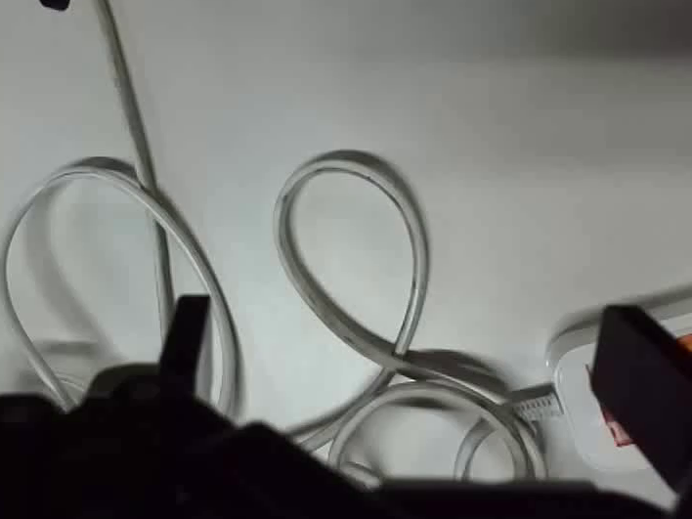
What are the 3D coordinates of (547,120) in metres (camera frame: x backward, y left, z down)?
(-0.429, -0.116, -0.081)

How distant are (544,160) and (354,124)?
0.375ft

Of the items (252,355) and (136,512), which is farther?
(252,355)

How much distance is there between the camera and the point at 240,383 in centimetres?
48.2

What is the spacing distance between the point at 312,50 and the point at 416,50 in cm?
6.4

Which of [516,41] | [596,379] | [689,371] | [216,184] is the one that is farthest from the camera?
[216,184]

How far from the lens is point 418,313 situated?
0.453 metres

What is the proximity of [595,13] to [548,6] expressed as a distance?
0.084 feet

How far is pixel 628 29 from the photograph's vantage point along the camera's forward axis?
0.415 meters

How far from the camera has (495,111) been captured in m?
0.433

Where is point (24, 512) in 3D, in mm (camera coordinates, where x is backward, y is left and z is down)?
(-86, 40, 32)

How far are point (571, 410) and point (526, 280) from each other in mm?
80

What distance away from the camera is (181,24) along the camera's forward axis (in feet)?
1.488

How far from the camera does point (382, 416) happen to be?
47.1 cm

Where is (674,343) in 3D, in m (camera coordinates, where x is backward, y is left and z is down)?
(-0.145, -0.063, 0.016)

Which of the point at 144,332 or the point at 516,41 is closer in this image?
the point at 516,41

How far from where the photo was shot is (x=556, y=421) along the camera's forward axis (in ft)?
1.463

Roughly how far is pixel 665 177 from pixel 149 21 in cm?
32.7

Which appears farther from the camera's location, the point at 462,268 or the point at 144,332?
the point at 144,332

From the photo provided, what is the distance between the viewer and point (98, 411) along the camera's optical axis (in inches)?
4.45

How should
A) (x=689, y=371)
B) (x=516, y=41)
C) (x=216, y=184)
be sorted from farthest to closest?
(x=216, y=184)
(x=516, y=41)
(x=689, y=371)

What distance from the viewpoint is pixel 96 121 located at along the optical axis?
0.472 metres

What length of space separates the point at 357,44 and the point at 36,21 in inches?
8.71
